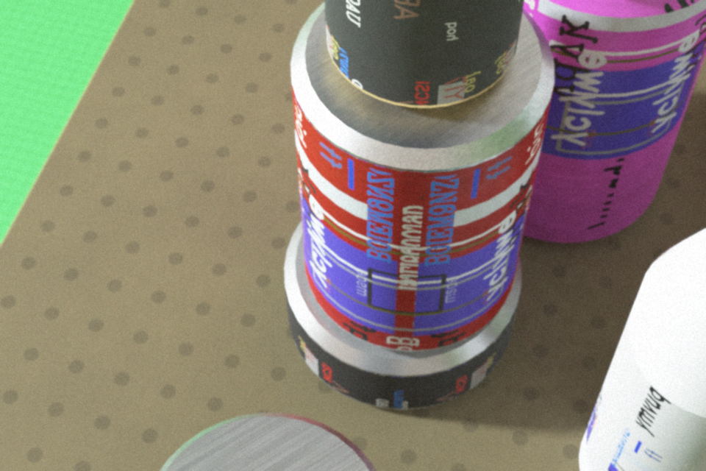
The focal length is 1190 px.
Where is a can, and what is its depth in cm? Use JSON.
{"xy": [415, 196], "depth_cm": 32.5}
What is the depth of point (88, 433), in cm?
42.7
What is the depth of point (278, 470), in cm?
29.4
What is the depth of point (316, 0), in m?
0.54
